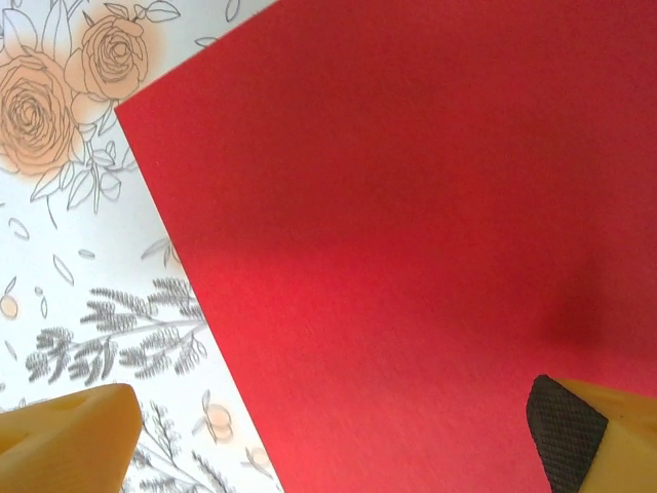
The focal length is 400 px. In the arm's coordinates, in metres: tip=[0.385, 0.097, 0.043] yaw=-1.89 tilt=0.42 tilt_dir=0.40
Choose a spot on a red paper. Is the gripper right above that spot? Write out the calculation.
Red paper: pixel (404, 190)
Where the gripper would land: (363, 350)
Gap right in the picture ≈ 0.013 m
Gap up in the picture ≈ 0.047 m
Picture right, in the arm's axes = (cos(yaw), sin(yaw)) = (cos(-1.89), sin(-1.89)) = (-0.314, -0.949)
Picture up, in the arm's axes = (-sin(yaw), cos(yaw)) = (0.949, -0.314)
Move = gap right · picture right + gap up · picture up = 0.013 · (-0.314, -0.949) + 0.047 · (0.949, -0.314) = (0.041, -0.027) m
New position = tip + move = (0.385, 0.097) + (0.041, -0.027) = (0.426, 0.070) m
Length of the move = √(0.041² + (-0.027)²) = 0.049 m
Lined up (within 0.02 m)? 0.049 ≥ 0.02, so no
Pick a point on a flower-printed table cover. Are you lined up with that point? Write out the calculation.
Flower-printed table cover: pixel (99, 307)
Where the gripper would land: (363, 350)
Gap right in the picture ≈ -0.099 m
Gap up in the picture ≈ 0.007 m
Picture right, in the arm's axes = (cos(yaw), sin(yaw)) = (cos(-1.89), sin(-1.89)) = (-0.314, -0.949)
Picture up, in the arm's axes = (-sin(yaw), cos(yaw)) = (0.949, -0.314)
Move = gap right · picture right + gap up · picture up = -0.099 · (-0.314, -0.949) + 0.007 · (0.949, -0.314) = (0.038, 0.092) m
New position = tip + move = (0.385, 0.097) + (0.038, 0.092) = (0.423, 0.189) m
Length of the move = √(0.038² + 0.092²) = 0.100 m
Lined up (within 0.02 m)? 0.100 ≥ 0.02, so no
